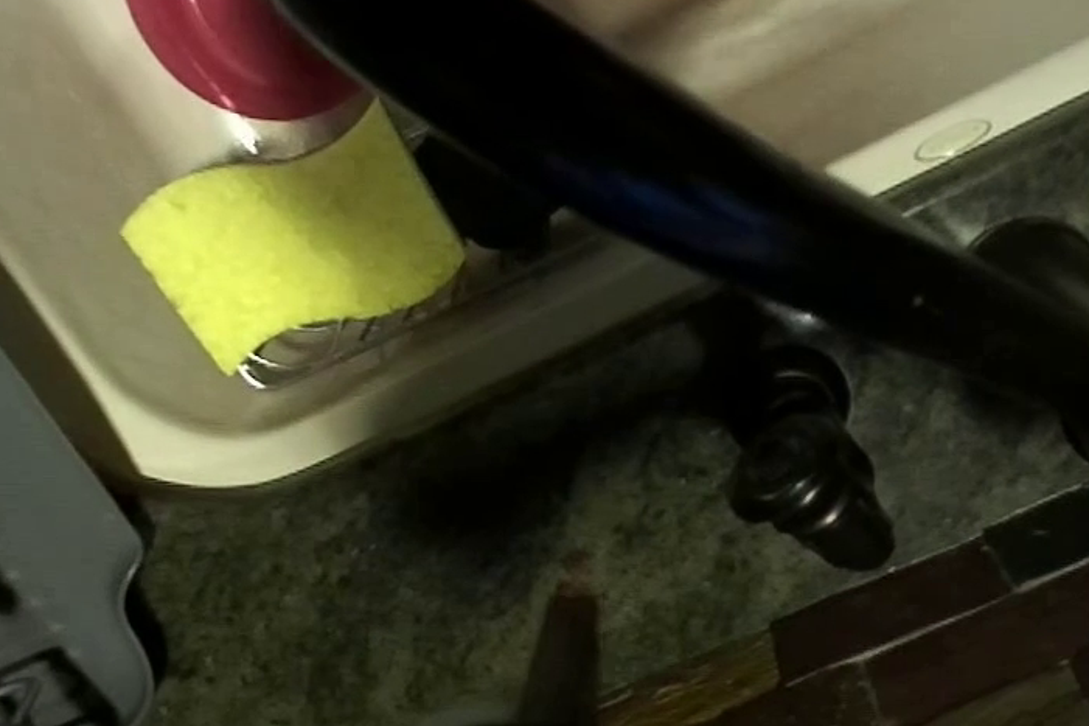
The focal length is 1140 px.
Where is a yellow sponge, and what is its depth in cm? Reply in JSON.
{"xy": [300, 243], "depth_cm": 45.5}
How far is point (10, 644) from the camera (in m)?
0.44
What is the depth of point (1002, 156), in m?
0.42
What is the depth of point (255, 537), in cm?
45.6
